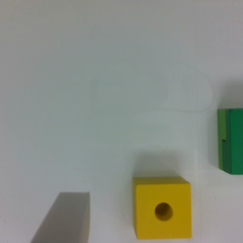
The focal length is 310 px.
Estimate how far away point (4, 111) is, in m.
0.291
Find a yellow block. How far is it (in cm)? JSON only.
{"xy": [162, 214], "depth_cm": 27.4}
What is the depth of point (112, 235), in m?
0.296
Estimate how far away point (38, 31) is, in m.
0.289
